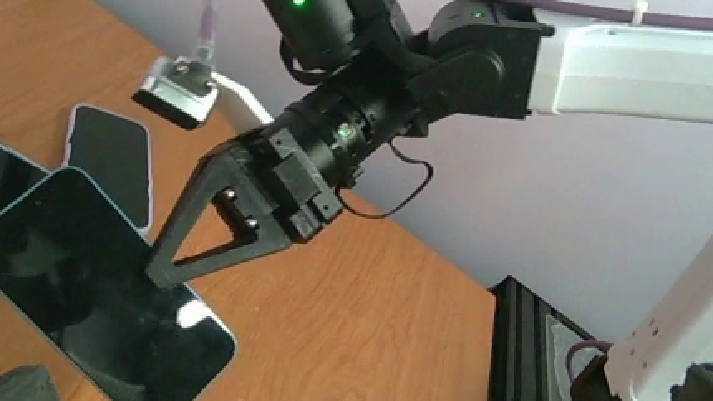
Next: overall length of the cased phone. No need to be exact. Say it as you would aloud.
fourteen centimetres
How far should the jaws open to grab the cased phone? No need to be exact. Say it as you would aloud.
seven centimetres
So how far away from us is the cased phone in this picture? No need to be exact. Say it as you would aloud.
thirty-five centimetres
